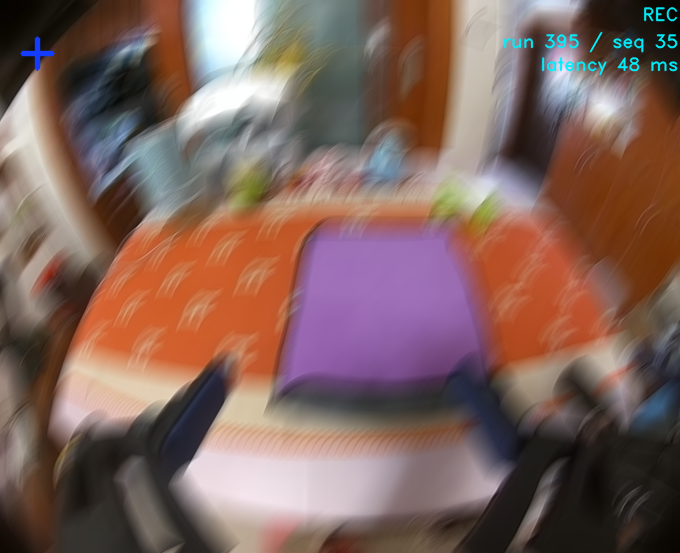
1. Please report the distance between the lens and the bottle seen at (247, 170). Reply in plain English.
The bottle seen at (247, 170) sits about 19.1 inches away.
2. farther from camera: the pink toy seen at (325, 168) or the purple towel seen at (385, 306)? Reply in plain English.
Looks like the pink toy.
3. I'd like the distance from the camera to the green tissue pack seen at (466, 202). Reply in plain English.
The camera is 17.9 inches from the green tissue pack seen at (466, 202).
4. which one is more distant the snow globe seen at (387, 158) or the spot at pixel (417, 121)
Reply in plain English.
I think the spot at pixel (417, 121).
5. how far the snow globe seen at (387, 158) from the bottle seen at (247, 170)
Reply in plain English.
I get 12.7 inches.
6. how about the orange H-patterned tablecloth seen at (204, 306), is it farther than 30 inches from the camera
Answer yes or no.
No.
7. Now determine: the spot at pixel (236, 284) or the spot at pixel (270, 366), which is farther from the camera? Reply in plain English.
I think the spot at pixel (236, 284).
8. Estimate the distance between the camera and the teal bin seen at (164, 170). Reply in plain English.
About 15.8 inches from the camera.
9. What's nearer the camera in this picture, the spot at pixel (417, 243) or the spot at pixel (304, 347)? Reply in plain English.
The closer one is the spot at pixel (304, 347).
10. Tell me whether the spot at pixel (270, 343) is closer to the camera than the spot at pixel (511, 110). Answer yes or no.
Yes.
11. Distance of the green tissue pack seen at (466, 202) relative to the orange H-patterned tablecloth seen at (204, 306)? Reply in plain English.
It's about 20.5 inches.
